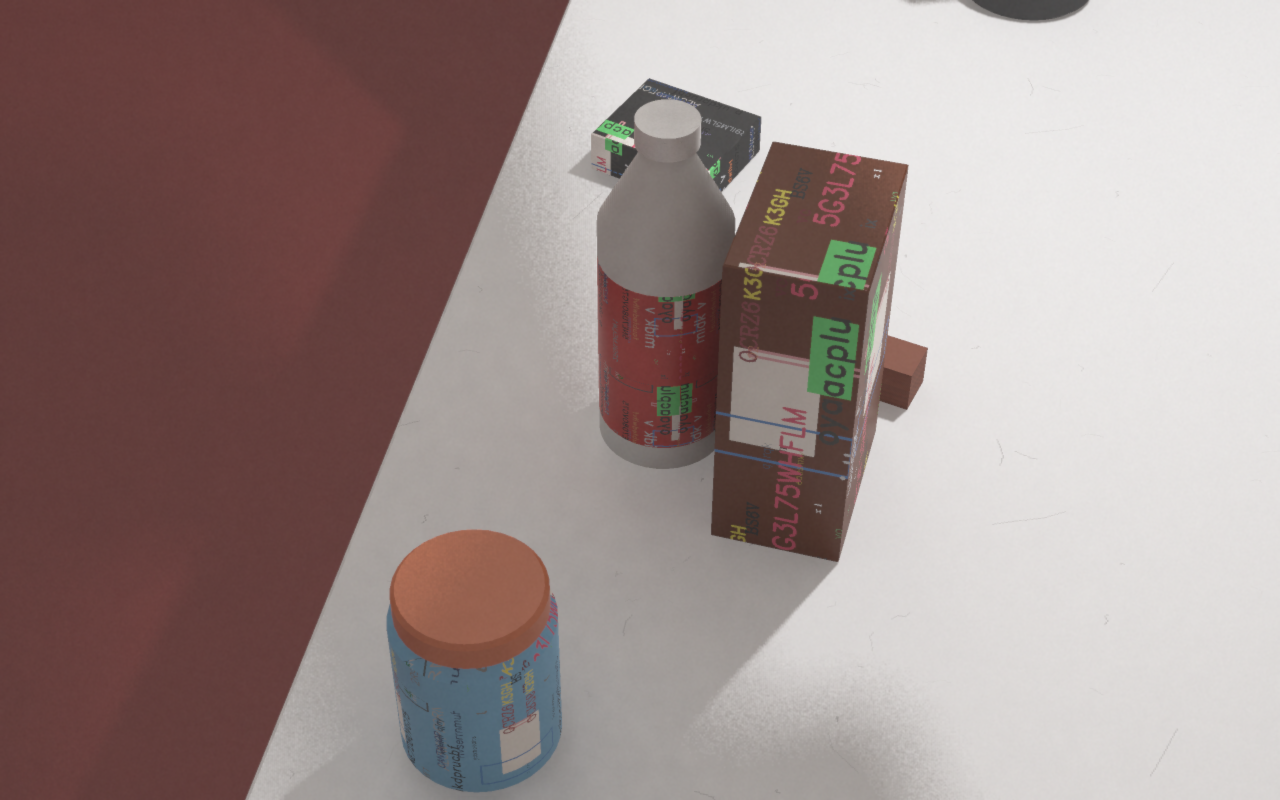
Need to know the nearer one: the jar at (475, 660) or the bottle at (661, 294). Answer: the jar
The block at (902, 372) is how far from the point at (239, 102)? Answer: 162.6 cm
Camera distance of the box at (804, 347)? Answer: 84.0 cm
